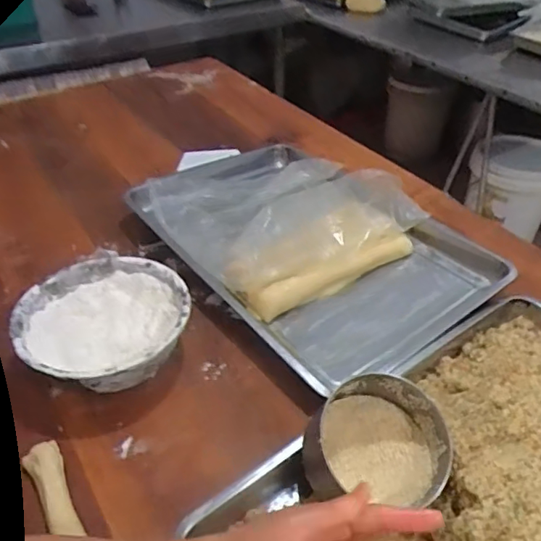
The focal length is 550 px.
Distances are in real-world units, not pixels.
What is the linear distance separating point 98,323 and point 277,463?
325mm

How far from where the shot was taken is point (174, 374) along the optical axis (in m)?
0.740

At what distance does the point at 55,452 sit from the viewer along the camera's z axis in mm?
614

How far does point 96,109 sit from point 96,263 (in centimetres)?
65.1

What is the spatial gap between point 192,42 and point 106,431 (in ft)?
5.584

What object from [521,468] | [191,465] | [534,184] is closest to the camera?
[521,468]

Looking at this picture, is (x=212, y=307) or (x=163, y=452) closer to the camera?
(x=163, y=452)

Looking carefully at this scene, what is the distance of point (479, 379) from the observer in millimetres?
664

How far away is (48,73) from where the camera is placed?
1.769m

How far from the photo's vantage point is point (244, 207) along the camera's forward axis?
1.006m

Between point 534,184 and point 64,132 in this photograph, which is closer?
point 64,132

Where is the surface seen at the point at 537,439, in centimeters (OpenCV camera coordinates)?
(27.1, 17.1, 54.9)

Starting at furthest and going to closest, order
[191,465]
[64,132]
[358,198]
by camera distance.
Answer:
1. [64,132]
2. [358,198]
3. [191,465]

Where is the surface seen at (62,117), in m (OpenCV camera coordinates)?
(-0.492, -0.361, 1.310)

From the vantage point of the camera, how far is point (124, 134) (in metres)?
1.259

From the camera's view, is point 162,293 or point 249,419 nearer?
point 249,419

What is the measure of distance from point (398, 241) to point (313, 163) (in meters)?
0.234

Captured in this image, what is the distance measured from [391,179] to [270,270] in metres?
0.339

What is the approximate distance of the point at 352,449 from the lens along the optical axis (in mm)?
592

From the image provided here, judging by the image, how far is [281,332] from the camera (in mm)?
812

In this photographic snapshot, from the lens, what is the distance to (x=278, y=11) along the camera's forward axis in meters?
2.258

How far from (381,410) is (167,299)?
337 millimetres

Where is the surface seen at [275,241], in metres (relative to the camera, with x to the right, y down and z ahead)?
(0.009, -0.044, 0.845)
